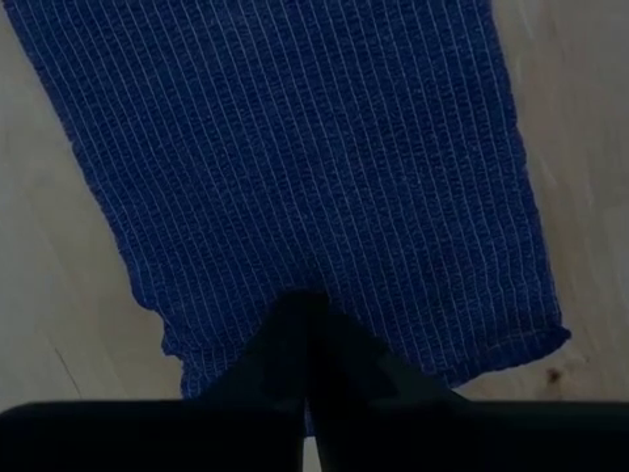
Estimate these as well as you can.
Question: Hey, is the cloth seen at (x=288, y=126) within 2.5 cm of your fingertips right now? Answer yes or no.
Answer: No

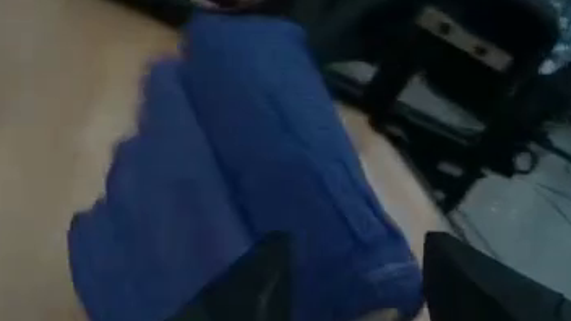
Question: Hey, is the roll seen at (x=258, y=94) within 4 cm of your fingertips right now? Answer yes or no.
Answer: No

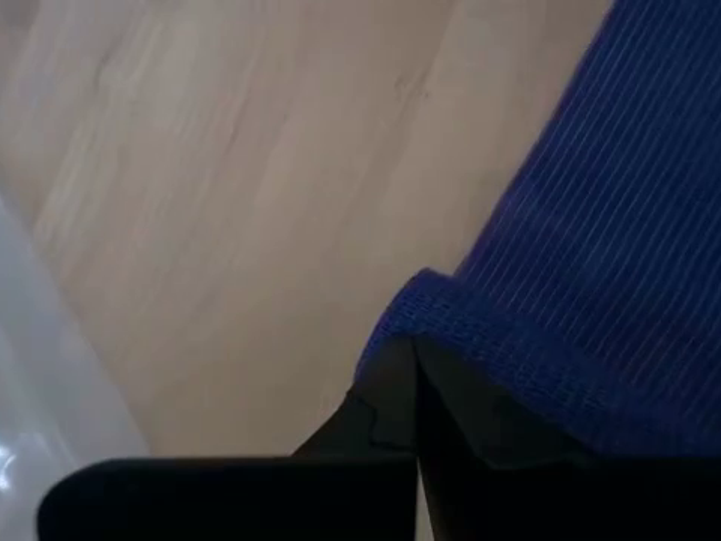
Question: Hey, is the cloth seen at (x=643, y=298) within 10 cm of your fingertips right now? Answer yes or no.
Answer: Yes

